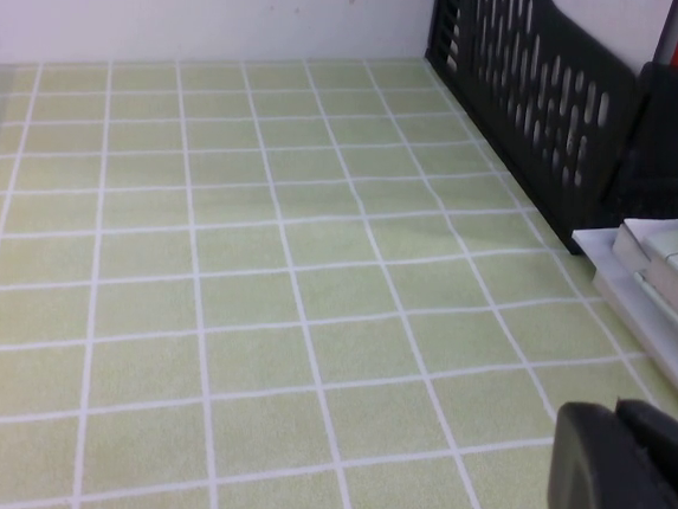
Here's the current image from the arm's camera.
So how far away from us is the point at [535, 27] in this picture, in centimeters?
44.9 centimeters
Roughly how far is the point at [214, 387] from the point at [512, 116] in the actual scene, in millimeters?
282 millimeters
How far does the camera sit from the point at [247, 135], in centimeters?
49.9 centimeters
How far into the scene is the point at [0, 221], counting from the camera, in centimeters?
40.2 centimeters
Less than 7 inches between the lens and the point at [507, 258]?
No
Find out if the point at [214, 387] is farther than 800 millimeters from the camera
No
